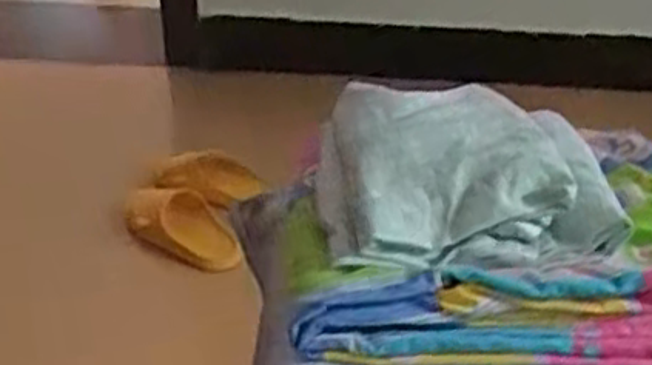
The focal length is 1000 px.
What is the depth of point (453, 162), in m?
0.77
